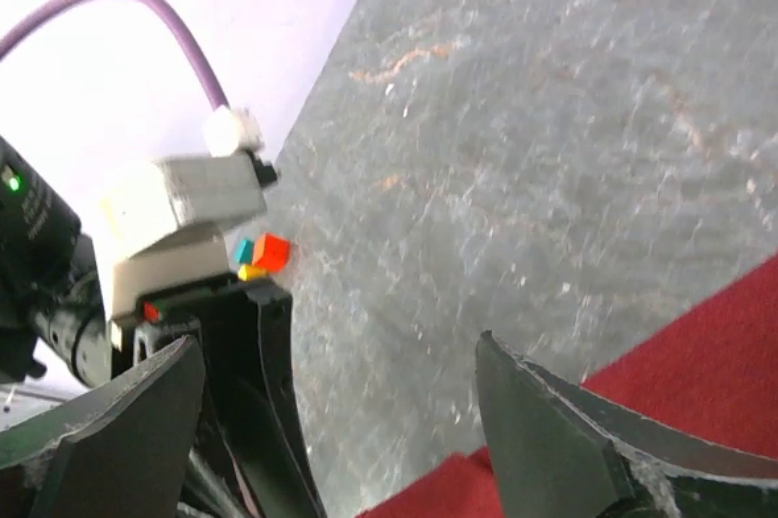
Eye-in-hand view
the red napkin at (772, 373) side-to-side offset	right 12.6 cm
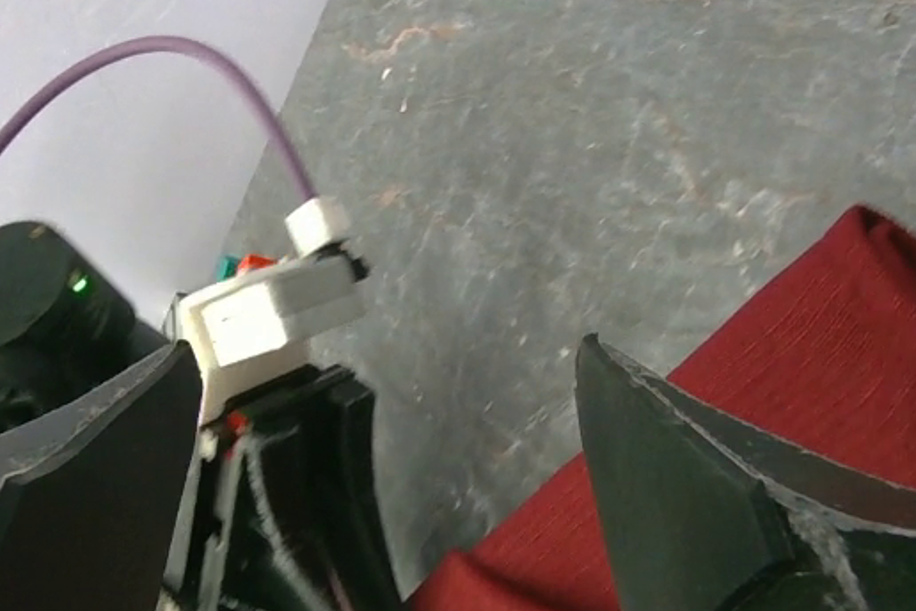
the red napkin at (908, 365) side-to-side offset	right 11.9 cm
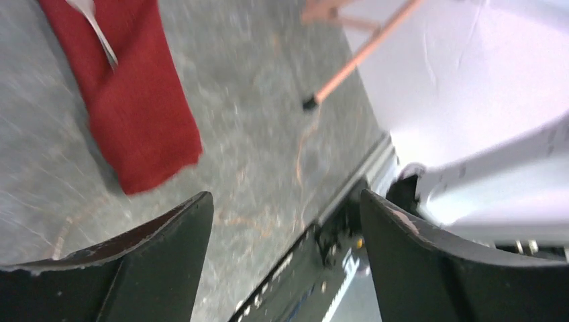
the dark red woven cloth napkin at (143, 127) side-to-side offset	left 12.0 cm
